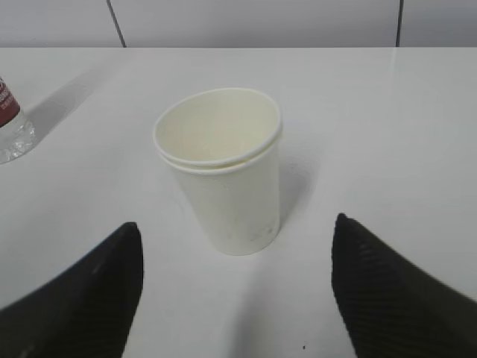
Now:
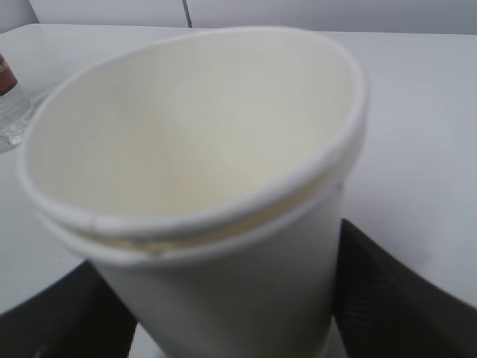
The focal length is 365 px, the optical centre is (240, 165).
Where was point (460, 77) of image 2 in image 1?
[312, 78]
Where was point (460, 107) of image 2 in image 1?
[311, 96]
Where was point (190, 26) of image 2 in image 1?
[124, 46]
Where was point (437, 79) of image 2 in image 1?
[300, 80]
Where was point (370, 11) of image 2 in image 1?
[259, 34]
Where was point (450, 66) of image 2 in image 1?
[307, 71]
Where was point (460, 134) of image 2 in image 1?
[310, 111]
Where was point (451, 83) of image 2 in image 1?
[307, 82]
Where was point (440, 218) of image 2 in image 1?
[300, 152]
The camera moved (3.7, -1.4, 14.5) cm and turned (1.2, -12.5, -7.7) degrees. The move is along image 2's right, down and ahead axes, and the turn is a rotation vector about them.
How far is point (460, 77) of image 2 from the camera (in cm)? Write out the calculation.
Same point in image 1: (312, 78)
Lens distortion: small
Without the rotation = (312, 78) rotated by (-1.2, 12.5, 7.7) degrees = (411, 97)
Disparity in x = 411 - 460 = -49 px
Pixels from centre = 411 - 240 = 171 px
Depth = (focal length × move right - pixels from centre × move ahead) / disparity = (365 × 3.7 - 171 × 14.5) / (-49) = (1350.5 - 2479.5) / (-49) = -1129 / (-49) = 23.0 cm
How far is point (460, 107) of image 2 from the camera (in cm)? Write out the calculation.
Same point in image 1: (311, 96)
Lens distortion: small
Without the rotation = (311, 96) rotated by (-1.2, 12.5, 7.7) degrees = (407, 116)
Disparity in x = 407 - 460 = -53 px
Pixels from centre = 407 - 240 = 167 px
Depth = (focal length × move right - pixels from centre × move ahead) / disparity = (365 × 3.7 - 167 × 14.5) / (-53) = (1350.5 - 2421.5) / (-53) = -1071 / (-53) = 20.2 cm
